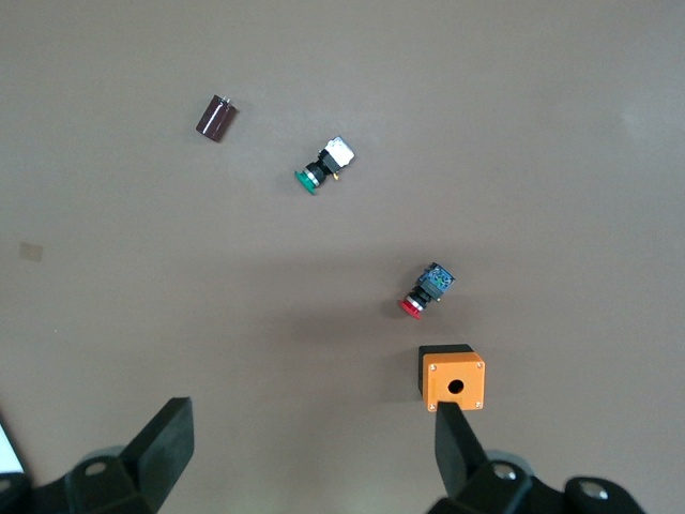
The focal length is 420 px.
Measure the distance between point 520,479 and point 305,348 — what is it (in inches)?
20.59

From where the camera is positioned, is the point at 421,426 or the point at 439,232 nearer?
the point at 439,232

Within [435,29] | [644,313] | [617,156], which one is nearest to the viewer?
[435,29]

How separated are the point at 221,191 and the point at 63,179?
0.211m

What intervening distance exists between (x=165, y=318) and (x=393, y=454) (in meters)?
0.403

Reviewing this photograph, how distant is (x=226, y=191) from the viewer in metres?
0.564

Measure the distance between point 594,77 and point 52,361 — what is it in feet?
2.819

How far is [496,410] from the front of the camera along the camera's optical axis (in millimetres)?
638

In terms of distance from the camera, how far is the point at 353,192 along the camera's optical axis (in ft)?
1.871

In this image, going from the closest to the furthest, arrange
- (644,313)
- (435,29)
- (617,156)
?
(435,29), (617,156), (644,313)

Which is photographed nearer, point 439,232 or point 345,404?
point 439,232

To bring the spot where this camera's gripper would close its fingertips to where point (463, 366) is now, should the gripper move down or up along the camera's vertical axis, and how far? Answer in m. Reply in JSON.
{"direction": "down", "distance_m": 0.086}

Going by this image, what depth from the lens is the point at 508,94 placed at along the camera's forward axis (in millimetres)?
554

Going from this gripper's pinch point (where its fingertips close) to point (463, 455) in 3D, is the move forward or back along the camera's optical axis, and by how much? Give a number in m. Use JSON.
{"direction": "back", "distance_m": 0.050}

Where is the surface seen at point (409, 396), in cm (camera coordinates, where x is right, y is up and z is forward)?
(9.7, -21.0, 62.8)

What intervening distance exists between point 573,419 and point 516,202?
1.171 ft

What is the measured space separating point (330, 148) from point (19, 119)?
40.8cm

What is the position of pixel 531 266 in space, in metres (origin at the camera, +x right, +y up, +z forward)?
(0.270, -0.011, 0.599)

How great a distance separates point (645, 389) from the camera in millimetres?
640

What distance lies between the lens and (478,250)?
0.592m

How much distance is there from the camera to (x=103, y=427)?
0.618m

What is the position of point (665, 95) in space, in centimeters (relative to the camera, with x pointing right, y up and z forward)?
(43.8, 22.3, 56.2)

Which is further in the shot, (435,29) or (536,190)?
(536,190)

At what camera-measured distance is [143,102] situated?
0.539 m

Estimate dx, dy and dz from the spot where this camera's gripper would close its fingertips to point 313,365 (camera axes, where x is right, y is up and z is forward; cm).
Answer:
(-3.7, -9.9, 45.0)

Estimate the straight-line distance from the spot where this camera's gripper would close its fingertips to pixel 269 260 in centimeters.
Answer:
43.4

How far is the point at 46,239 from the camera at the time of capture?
0.566 m
